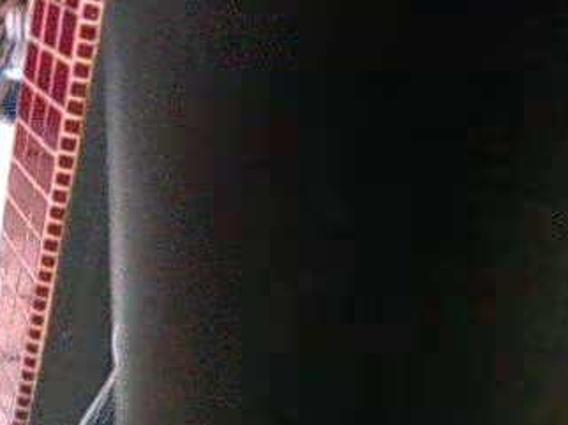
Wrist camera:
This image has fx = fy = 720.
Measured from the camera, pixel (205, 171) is 6.5cm away.
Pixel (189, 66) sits 6.4cm from the camera.
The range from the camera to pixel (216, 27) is 6.2cm.
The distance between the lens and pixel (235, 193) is 6.4cm.
